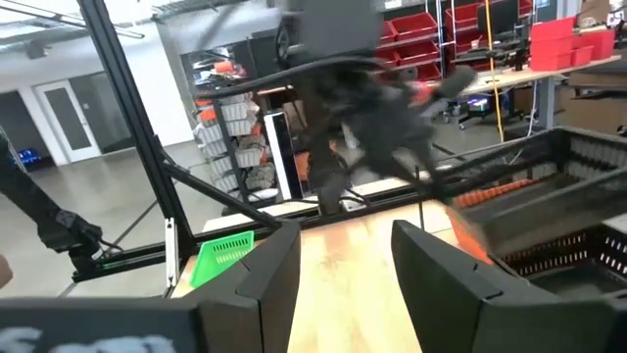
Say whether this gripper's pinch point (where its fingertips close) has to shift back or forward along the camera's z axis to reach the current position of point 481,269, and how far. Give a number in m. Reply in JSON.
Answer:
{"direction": "back", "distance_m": 0.040}

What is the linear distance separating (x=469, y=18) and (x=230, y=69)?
3.003 m

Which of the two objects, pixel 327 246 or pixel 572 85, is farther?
pixel 572 85

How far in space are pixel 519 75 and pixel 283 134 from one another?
1.893 metres

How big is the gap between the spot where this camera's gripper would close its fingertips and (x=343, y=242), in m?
0.572

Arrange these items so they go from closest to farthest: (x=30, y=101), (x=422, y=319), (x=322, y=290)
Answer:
(x=422, y=319), (x=322, y=290), (x=30, y=101)

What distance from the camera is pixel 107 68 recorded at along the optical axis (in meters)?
0.599

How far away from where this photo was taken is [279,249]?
0.081 m

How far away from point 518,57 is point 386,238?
9.475ft

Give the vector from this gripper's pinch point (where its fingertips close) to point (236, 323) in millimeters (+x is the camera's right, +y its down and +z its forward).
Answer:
(-22, 2, -63)

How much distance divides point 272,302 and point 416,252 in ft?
0.134

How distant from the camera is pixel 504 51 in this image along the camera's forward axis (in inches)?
112.80

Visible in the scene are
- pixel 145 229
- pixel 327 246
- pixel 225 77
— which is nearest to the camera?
pixel 327 246

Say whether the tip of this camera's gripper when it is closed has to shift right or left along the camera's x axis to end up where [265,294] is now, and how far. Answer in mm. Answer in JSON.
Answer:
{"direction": "left", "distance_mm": 20}

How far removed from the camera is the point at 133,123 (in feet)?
2.084

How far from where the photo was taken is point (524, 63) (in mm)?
2757

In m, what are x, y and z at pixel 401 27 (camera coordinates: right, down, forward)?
(1.088, -1.896, 3.989)

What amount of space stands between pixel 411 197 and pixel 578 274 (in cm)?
36.5

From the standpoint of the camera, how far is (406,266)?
92mm

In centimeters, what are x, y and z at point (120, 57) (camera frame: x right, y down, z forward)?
(-37.0, -23.1, 60.0)

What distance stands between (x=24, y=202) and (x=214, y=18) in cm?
474.5

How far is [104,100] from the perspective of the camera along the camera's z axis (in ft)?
15.730

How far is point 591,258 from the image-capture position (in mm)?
428

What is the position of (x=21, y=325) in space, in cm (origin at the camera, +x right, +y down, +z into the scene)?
(-3.3, 1.6, 3.5)

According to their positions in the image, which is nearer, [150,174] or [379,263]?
[379,263]

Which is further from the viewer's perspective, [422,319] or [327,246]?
[327,246]

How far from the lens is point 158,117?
491.9cm
